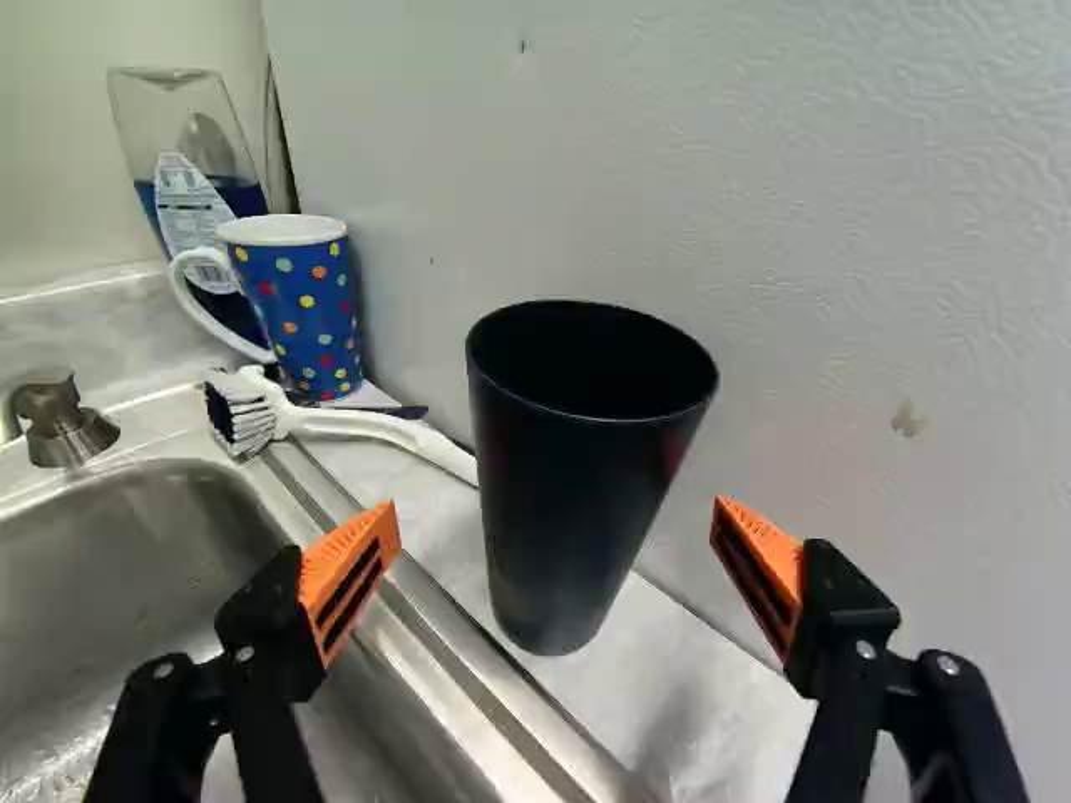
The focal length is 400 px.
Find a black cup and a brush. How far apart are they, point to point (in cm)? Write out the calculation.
Black cup: pixel (589, 393), depth ~ 18.7 cm
Brush: pixel (251, 410), depth ~ 28.4 cm
Gap across the image ~ 23.3 cm
Depth gap = 28.4 - 18.7 = 9.7 cm
Straight-line distance = sqrt(gap across the image**2 + depth gap**2) = sqrt(23.3**2 + 9.7**2) = 25.2 cm
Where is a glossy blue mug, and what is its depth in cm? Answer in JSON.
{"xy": [288, 260], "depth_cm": 28.3}
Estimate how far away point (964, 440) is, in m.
0.136
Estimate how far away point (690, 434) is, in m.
0.127
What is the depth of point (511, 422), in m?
0.119
